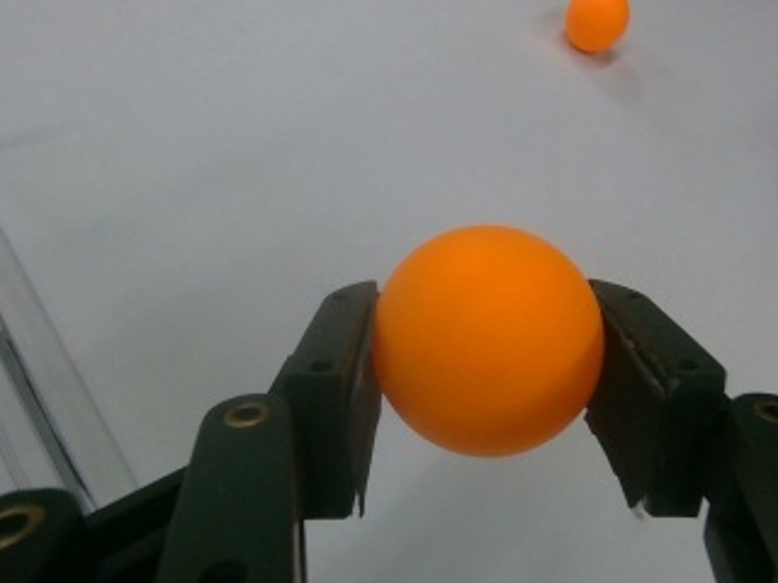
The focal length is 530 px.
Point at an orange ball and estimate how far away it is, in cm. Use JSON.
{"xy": [489, 314], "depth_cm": 7.0}
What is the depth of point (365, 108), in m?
0.284
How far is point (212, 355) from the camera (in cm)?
20.5
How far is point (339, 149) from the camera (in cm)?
26.7
